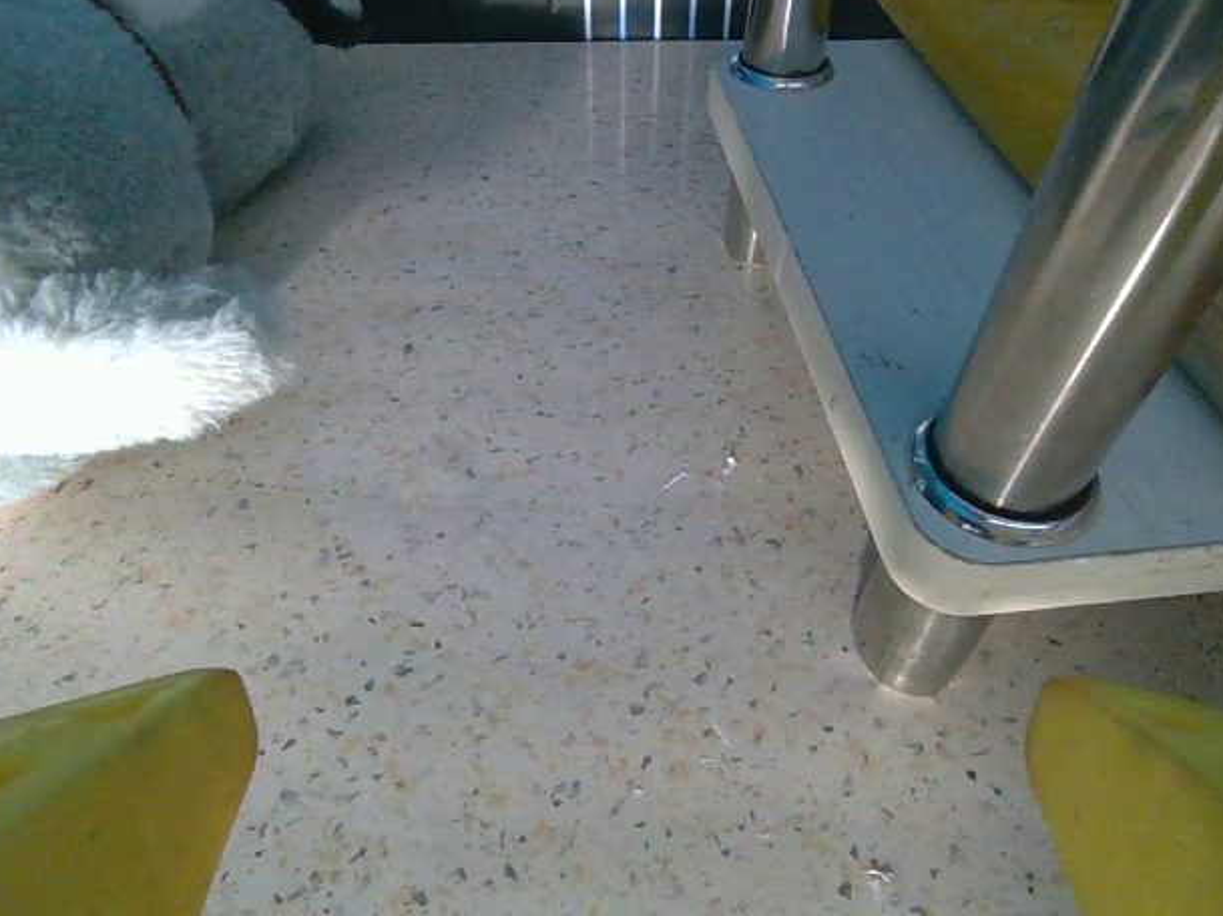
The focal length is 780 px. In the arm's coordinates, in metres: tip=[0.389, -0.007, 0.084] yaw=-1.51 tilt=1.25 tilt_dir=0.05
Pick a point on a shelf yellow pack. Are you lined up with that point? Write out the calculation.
Shelf yellow pack: pixel (1011, 27)
Going straight down, the gripper lands at: (627, 889)
Error right in the picture: about 0.097 m
Error up in the picture: about 0.177 m
Picture right, in the arm's axes = (cos(yaw), sin(yaw)) = (cos(-1.51), sin(-1.51)) = (0.061, -0.998)
Picture up, in the arm's axes = (-sin(yaw), cos(yaw)) = (0.998, 0.061)
Move = error right * picture right + error up * picture up = 0.097 * (0.061, -0.998) + 0.177 * (0.998, 0.061) = (0.183, -0.086) m
Target = tip + move = (0.389, -0.007) + (0.183, -0.086) = (0.572, -0.093) m
Distance to move = sqrt(0.183^2 + (-0.086)^2) = 0.202 m
Lined up (within 0.02 m)? 0.202 >= 0.02, so no
